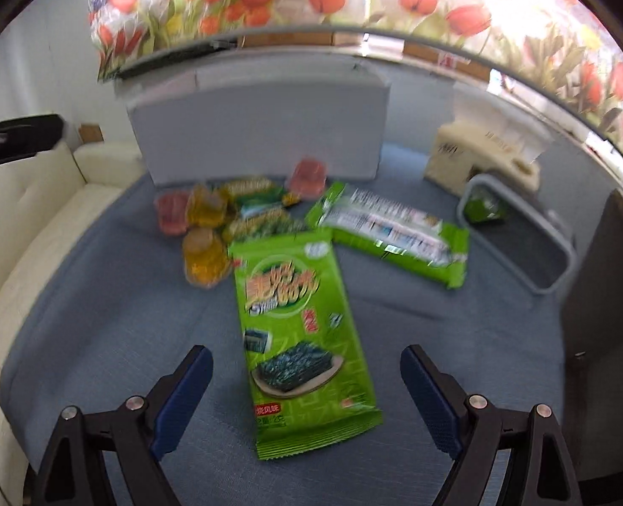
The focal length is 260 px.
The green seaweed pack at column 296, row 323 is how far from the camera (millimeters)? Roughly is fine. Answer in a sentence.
The range from the camera to the green seaweed pack at column 296, row 323 is 156 mm.
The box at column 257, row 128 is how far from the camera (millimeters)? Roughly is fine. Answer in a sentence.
The range from the camera to the box at column 257, row 128 is 246 mm.
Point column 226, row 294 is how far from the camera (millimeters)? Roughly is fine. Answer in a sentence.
The range from the camera to point column 226, row 294 is 193 mm.
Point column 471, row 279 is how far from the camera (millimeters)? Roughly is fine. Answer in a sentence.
The range from the camera to point column 471, row 279 is 205 mm.
